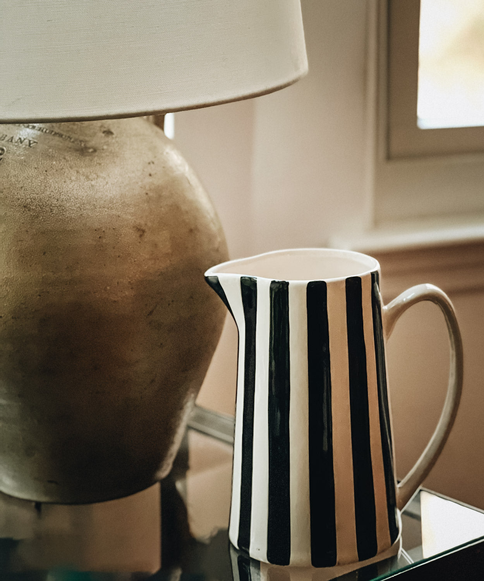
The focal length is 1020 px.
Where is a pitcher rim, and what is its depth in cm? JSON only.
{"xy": [296, 251], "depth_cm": 73.8}
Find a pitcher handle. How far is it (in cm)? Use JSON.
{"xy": [452, 387], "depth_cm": 72.4}
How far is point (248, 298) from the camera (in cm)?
65.8
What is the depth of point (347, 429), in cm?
65.6
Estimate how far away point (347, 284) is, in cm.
64.7
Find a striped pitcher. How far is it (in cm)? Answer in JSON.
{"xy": [319, 406], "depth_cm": 65.0}
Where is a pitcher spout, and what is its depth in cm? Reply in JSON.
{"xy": [218, 290], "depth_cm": 67.3}
